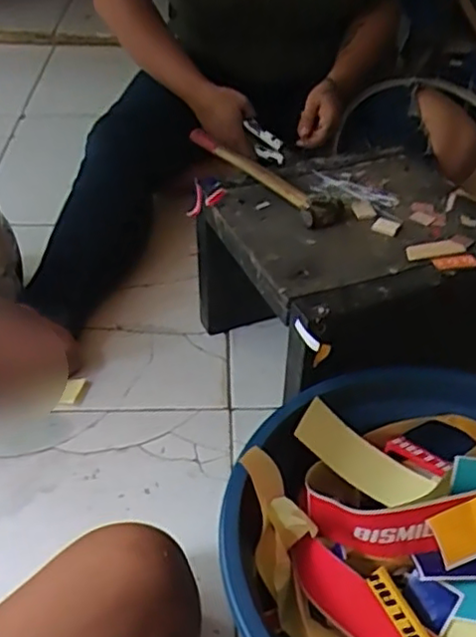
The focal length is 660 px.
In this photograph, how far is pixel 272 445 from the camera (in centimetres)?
56.1

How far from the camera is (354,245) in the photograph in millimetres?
660

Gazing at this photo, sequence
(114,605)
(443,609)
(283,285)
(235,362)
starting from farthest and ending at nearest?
(235,362) > (283,285) > (443,609) > (114,605)

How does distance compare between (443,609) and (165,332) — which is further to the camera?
(165,332)

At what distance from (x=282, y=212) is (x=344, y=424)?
241 mm

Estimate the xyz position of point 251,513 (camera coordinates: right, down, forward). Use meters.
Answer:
(0.011, 0.157, 0.523)

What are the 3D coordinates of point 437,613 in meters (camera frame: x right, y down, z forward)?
(0.161, 0.238, 0.510)

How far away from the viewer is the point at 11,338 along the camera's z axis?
2.635ft

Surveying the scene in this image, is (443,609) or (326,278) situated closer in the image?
(443,609)

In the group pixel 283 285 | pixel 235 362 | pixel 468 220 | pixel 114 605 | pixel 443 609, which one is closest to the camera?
pixel 114 605

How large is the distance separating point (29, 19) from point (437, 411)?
5.120 ft

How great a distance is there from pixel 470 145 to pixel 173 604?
0.880 metres

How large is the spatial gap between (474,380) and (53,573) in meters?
0.399

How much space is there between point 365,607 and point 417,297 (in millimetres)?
276

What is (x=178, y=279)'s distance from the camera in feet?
3.194

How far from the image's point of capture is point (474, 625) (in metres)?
0.499

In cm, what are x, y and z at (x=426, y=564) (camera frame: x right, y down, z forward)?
(15.1, 19.6, 50.8)

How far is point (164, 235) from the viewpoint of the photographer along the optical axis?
98.7 cm

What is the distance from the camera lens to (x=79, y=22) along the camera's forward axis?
1518 millimetres

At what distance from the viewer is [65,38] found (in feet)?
5.500

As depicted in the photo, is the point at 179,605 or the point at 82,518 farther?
the point at 82,518

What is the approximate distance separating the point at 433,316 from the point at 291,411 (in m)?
0.164

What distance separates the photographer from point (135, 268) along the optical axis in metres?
0.959
